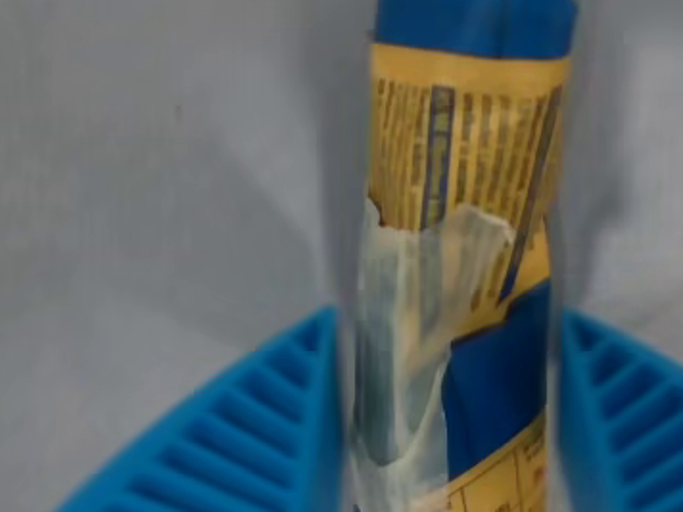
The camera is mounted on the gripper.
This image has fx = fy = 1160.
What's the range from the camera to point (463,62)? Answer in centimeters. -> Approx. 15.7 cm.
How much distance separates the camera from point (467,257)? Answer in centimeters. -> Approx. 17.0 cm.
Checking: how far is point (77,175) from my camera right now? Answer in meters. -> Approx. 0.204 m.
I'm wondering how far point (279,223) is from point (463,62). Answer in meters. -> Approx. 0.058 m.
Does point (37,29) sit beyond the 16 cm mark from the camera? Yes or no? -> Yes.
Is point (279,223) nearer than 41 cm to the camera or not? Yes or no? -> Yes.
